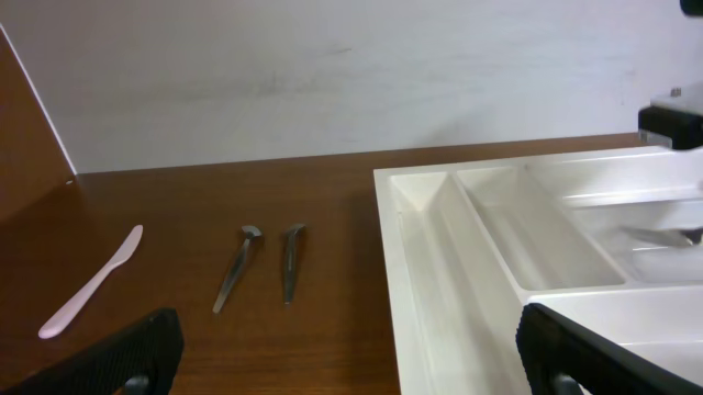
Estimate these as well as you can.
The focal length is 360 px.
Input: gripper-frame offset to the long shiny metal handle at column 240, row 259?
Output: Left by 4.9 inches, down by 6.3 inches, forward by 9.9 inches.
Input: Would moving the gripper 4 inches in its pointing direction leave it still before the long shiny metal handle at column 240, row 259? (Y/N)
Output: Y.
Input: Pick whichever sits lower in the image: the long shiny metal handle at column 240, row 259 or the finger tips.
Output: The finger tips.
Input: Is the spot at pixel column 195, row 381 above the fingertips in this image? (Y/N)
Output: N.
